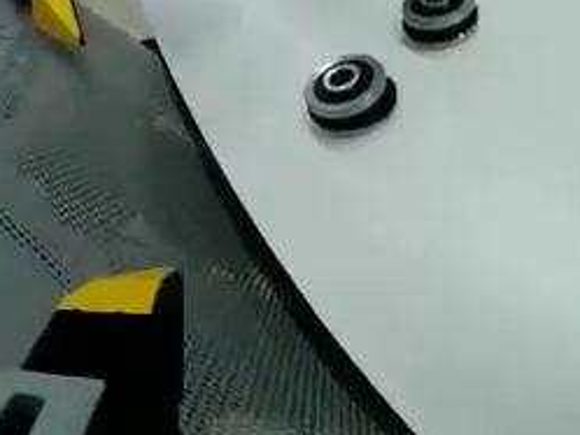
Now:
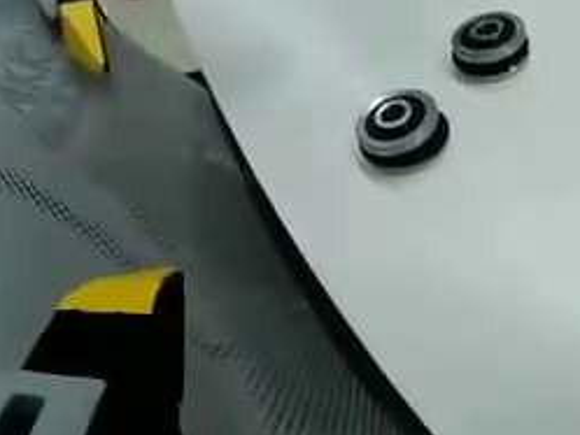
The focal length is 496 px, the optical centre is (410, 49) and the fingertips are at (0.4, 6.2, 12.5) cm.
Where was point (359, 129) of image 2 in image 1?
[308, 92]
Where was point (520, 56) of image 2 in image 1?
[469, 24]
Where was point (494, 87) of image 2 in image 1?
[443, 54]
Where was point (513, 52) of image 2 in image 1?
[462, 19]
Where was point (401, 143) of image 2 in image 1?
[349, 106]
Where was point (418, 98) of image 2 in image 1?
[366, 63]
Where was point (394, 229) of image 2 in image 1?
[344, 196]
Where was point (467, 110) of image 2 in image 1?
[415, 76]
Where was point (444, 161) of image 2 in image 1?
[392, 125]
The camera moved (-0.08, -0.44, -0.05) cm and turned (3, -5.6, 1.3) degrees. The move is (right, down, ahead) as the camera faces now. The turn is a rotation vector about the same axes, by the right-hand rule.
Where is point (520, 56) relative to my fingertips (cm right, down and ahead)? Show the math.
In image 1: (469, 24)
Lens distortion: small
With the camera's turn undone = (469, 24) rotated by (-3, 5.6, -1.3) degrees = (518, 48)
Shift in y = 48 − 56 = -8 px, too small to triangulate
Depth by eye ≈ 26.3 cm
Right of the camera ≈ 6.0 cm
Down from the camera ≈ 0.4 cm
Offset = (right, down, depth) − fingertips = (6.0, 0.4, 26.3) − (0.4, 6.2, 12.5) = (5.6, -5.8, 13.8) cm
Between the fingers? no
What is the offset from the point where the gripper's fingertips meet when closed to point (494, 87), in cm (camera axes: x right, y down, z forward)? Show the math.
In image 1: (443, 54)
Lens distortion: small
With the camera's turn undone = (443, 54) rotated by (-3, 5.6, -1.3) degrees = (493, 79)
Shift in y = 79 − 87 = -8 px, too small to triangulate
Depth by eye ≈ 26.2 cm
Right of the camera = (x − centre x) × depth ÷ focal length = (494 − 410) × 26.2 ÷ 496 = 4.4 cm
Down from the camera = (y − centre y) × depth ÷ focal length = (87 − 49) × 26.2 ÷ 496 = 2.0 cm
Offset = (right, down, depth) − fingertips = (4.4, 2.0, 26.2) − (0.4, 6.2, 12.5) = (4.0, -4.2, 13.7) cm
Between the fingers? no
